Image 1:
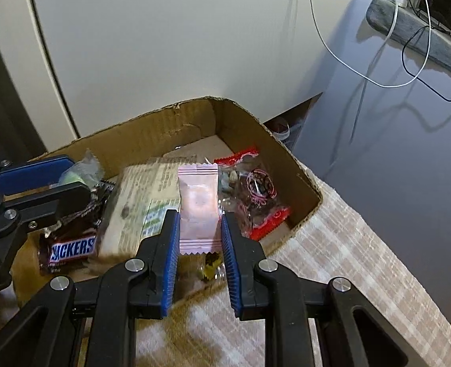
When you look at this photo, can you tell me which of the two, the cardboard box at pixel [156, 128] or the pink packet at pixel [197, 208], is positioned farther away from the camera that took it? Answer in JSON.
{"estimate": "cardboard box"}
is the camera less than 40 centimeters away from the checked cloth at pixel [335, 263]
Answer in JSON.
{"estimate": true}
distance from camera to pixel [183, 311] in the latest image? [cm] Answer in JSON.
{"estimate_cm": 19.3}
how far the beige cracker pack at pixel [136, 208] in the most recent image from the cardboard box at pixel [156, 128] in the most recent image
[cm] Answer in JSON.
{"estimate_cm": 10.0}
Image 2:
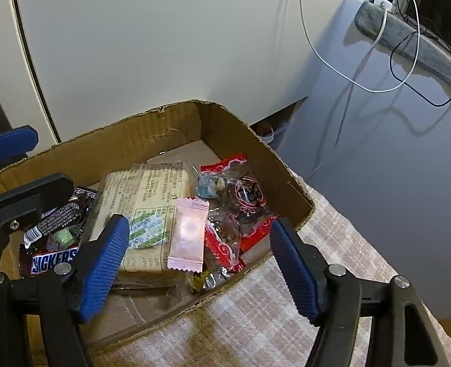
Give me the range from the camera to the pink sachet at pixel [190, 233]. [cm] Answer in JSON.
{"estimate_cm": 15.5}
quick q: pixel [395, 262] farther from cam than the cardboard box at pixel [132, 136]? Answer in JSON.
{"estimate": true}
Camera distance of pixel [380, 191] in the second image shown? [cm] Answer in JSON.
{"estimate_cm": 61.7}
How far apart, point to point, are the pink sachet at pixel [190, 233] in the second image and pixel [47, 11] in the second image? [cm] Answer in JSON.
{"estimate_cm": 21.0}
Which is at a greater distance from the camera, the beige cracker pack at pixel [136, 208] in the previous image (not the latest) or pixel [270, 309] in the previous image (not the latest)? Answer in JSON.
{"estimate": "beige cracker pack at pixel [136, 208] in the previous image (not the latest)"}
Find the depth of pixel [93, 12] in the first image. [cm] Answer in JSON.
{"estimate_cm": 15.9}
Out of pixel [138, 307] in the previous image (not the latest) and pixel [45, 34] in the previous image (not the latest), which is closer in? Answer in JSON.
{"estimate": "pixel [138, 307] in the previous image (not the latest)"}
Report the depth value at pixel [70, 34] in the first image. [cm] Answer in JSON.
{"estimate_cm": 15.9}
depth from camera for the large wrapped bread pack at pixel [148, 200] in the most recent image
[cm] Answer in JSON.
{"estimate_cm": 18.2}
